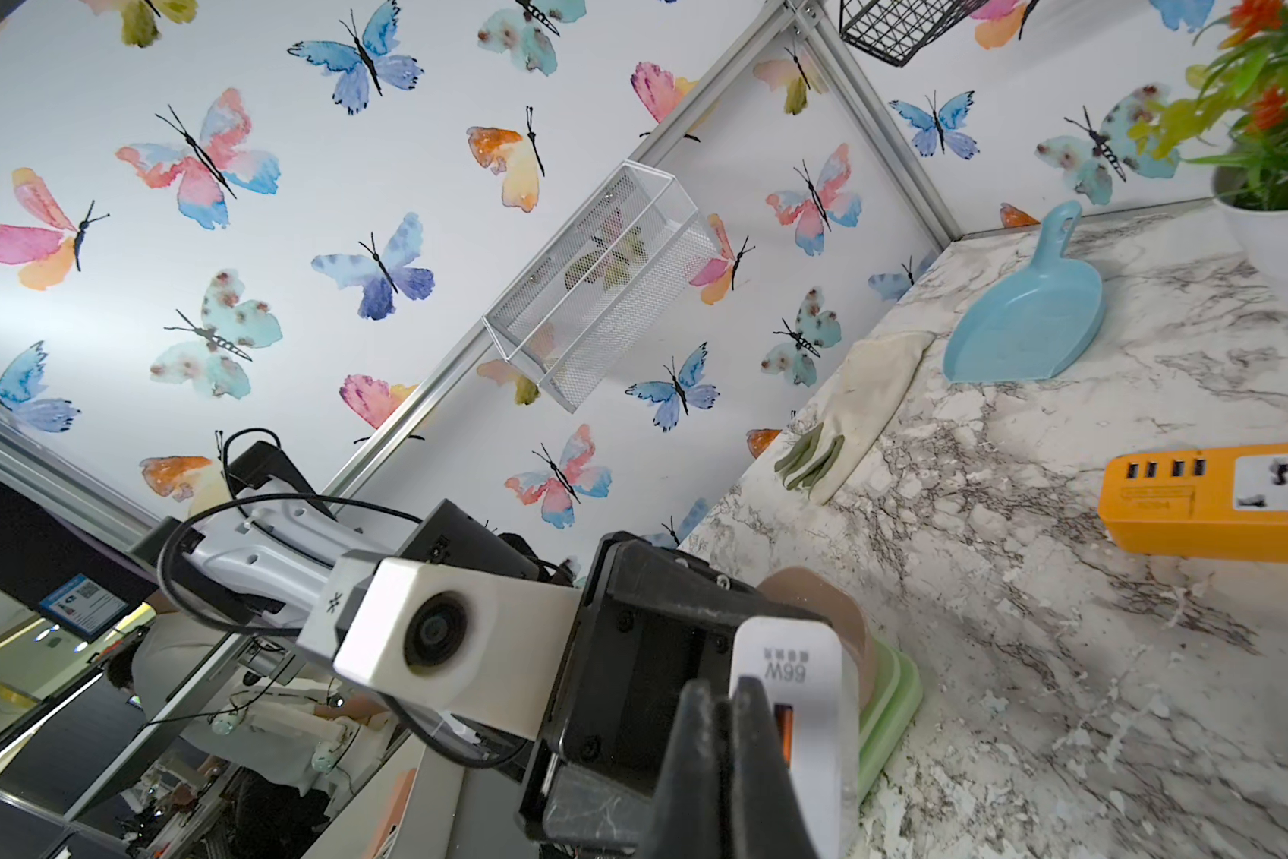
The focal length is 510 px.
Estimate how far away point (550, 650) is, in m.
0.18
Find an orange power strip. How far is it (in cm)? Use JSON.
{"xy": [1264, 506], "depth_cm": 25.4}
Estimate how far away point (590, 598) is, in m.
0.19
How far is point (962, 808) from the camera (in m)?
0.29
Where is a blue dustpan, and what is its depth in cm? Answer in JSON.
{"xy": [1031, 322], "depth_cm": 51.1}
